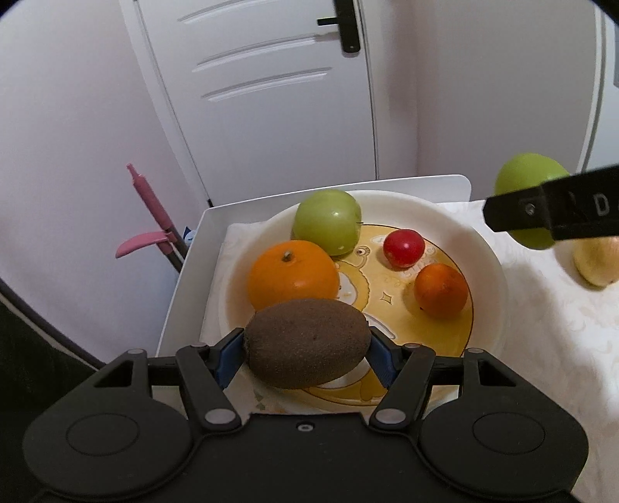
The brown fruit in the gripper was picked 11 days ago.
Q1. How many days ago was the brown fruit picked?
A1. It was picked 11 days ago.

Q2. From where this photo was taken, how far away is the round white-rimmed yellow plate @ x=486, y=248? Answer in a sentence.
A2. The scene depth at the round white-rimmed yellow plate @ x=486, y=248 is 18.9 centimeters.

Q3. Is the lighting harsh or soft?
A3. The lighting is fairly soft, with gentle shadows.

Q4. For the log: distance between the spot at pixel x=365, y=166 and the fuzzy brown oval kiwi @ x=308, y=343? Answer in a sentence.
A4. The distance of the spot at pixel x=365, y=166 from the fuzzy brown oval kiwi @ x=308, y=343 is about 118.6 centimeters.

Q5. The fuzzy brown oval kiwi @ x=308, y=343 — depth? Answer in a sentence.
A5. The camera sees the fuzzy brown oval kiwi @ x=308, y=343 at a depth of 12.4 centimeters.

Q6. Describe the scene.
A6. A black gripper holds a brown, oval, kiwi-like fruit over a round plate with a yellow centre. Green, orange and red fruits sit on the plate, which rests in a white tray. Behind it are pale walls and a white door with a black handle.

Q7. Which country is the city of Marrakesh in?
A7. Marrakesh is in Morocco.

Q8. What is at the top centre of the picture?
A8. It is a white panelled door with a black handle.

